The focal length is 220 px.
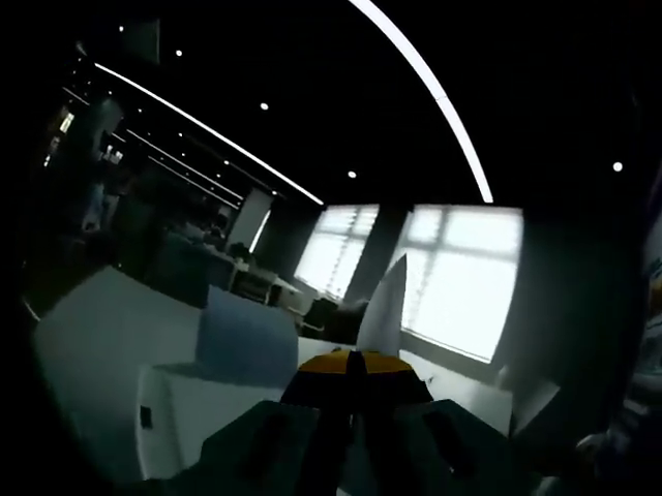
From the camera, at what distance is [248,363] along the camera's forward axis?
339 millimetres

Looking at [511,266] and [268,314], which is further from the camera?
[511,266]

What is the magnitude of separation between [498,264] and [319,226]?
3.850m

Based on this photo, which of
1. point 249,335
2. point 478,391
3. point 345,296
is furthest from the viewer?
point 345,296

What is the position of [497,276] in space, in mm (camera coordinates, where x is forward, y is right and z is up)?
(2031, 1617, -294)

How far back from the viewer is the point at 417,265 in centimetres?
287.0

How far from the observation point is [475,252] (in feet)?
7.669

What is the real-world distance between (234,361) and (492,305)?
2.411 m

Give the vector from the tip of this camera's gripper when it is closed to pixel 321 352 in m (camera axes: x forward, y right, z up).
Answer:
(0.953, -0.155, -0.500)

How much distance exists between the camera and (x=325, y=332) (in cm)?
272.4

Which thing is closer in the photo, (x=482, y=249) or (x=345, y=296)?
(x=482, y=249)

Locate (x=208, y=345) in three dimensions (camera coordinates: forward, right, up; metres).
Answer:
(0.292, -0.244, -0.164)

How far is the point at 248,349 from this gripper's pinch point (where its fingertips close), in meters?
0.328

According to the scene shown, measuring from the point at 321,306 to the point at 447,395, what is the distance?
2.064m

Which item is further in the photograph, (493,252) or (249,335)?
(493,252)

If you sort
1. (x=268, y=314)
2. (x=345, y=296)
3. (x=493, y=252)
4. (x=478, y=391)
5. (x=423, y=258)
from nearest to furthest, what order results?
(x=268, y=314) → (x=478, y=391) → (x=493, y=252) → (x=423, y=258) → (x=345, y=296)

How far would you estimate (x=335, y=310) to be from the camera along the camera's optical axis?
2.671m

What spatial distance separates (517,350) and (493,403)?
3.308 ft

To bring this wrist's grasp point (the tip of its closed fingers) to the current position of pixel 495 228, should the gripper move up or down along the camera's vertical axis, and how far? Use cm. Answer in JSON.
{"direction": "up", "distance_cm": 30.5}

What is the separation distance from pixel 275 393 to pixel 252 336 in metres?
0.119

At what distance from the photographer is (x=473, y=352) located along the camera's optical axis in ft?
6.129

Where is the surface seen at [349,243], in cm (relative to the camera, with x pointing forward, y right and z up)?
(403.0, -2.8, 11.9)

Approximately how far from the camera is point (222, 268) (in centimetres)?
109.2

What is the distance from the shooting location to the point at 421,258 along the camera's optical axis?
2862 millimetres

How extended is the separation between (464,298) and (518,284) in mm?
658

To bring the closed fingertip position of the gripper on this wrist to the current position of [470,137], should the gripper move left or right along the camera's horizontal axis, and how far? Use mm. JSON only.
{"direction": "right", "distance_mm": 1005}

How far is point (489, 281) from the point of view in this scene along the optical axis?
6.825 ft
